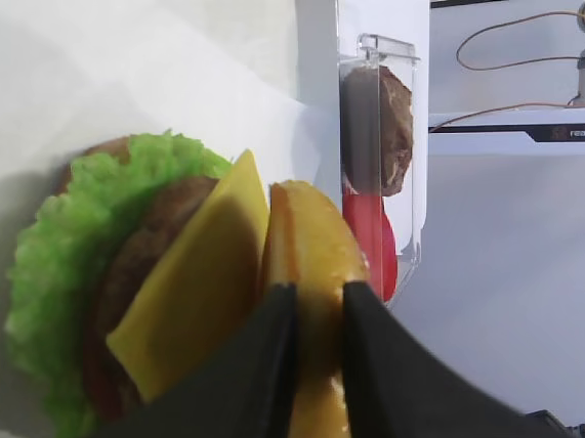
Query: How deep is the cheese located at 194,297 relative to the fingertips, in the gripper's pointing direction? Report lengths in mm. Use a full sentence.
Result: In the pointing direction, the distance still to close between the jaws and the cheese located at 194,297 is 17 millimetres.
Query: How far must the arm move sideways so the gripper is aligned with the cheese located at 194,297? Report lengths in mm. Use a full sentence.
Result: For the fingers to line up with the cheese located at 194,297, the hand should shift 33 millimetres left.
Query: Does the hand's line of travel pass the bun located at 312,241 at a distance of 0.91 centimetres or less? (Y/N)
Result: N.
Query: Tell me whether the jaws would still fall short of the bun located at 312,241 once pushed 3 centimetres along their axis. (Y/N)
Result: N.
